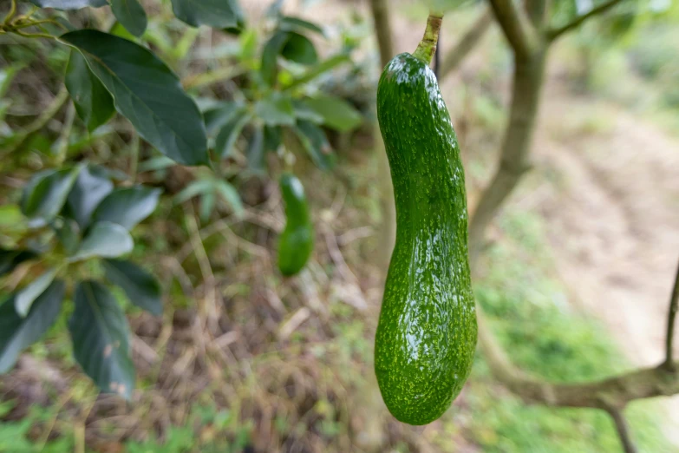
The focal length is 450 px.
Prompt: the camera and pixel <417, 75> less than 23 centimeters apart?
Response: no

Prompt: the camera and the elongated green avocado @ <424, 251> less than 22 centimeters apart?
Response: no

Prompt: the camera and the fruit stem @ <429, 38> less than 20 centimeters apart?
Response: no

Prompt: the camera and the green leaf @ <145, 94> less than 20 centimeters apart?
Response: no

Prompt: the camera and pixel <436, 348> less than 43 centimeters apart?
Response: yes

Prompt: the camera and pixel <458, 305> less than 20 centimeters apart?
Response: no

